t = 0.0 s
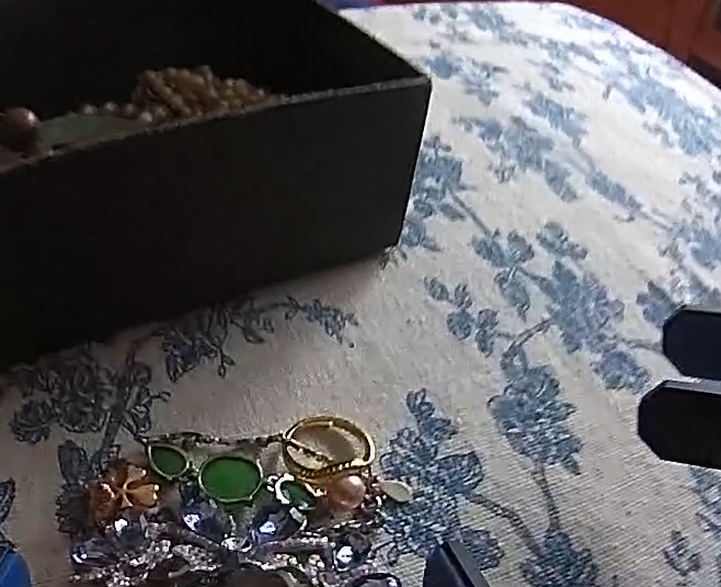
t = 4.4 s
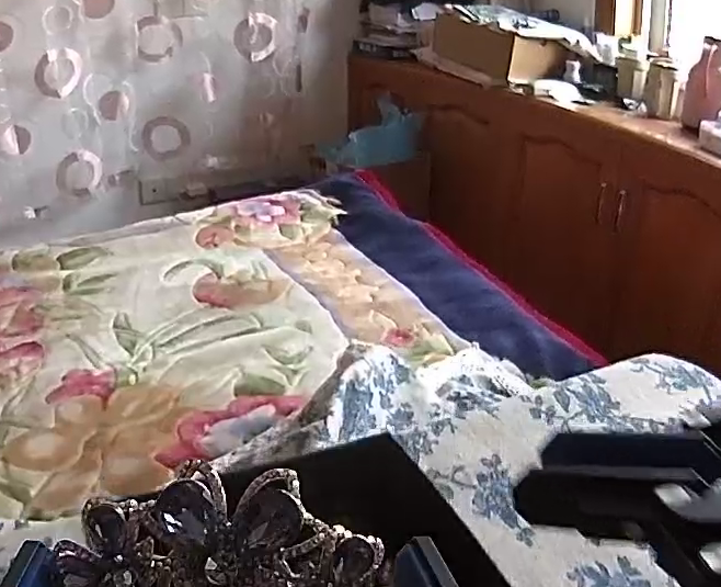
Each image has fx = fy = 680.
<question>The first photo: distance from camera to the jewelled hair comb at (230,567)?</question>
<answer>Estimated at 117 mm.</answer>
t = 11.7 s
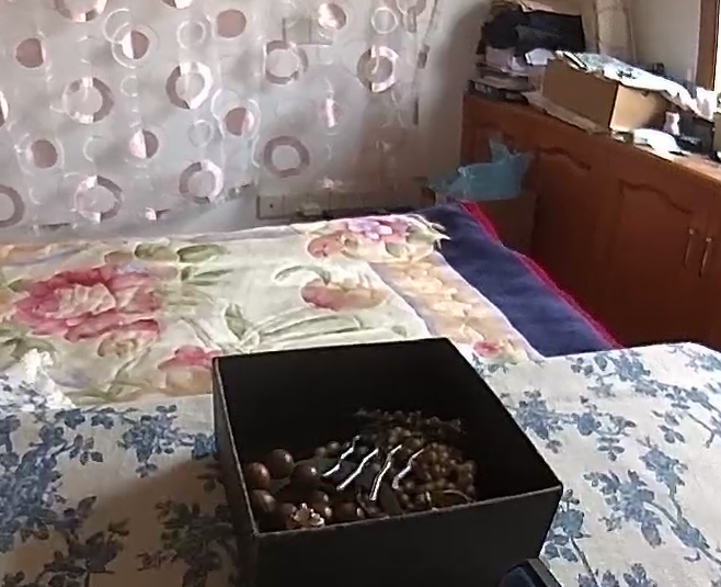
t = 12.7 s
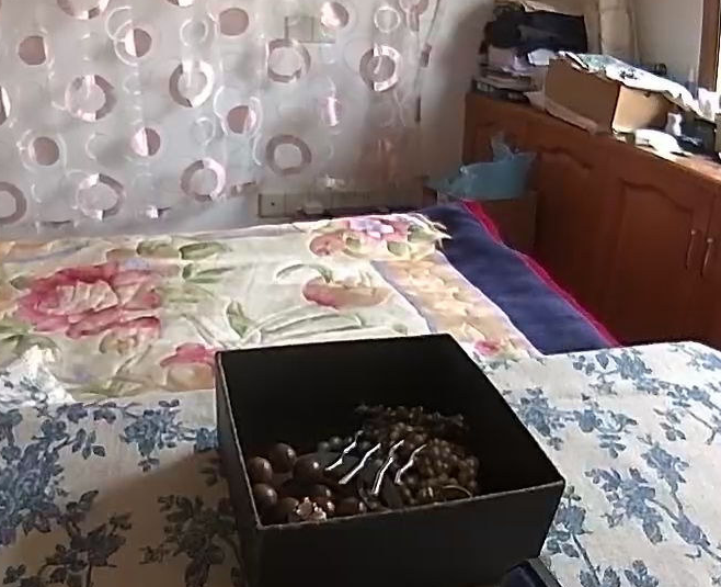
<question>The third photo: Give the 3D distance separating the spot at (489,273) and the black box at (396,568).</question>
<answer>I get 1166 mm.</answer>
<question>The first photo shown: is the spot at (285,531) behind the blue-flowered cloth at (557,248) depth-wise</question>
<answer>nope</answer>
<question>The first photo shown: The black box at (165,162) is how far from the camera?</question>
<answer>139 mm or so.</answer>
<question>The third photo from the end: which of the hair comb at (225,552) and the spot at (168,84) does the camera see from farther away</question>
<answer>I think the spot at (168,84).</answer>
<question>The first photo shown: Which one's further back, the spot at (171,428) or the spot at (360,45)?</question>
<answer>The spot at (360,45), by depth.</answer>
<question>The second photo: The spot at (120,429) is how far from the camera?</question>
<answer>763 mm.</answer>
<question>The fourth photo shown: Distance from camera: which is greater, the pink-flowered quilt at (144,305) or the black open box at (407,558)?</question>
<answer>The pink-flowered quilt, I'd say.</answer>
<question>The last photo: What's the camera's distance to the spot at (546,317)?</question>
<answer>That's 1223 mm.</answer>
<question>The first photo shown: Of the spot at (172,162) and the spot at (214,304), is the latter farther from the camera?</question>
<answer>yep</answer>
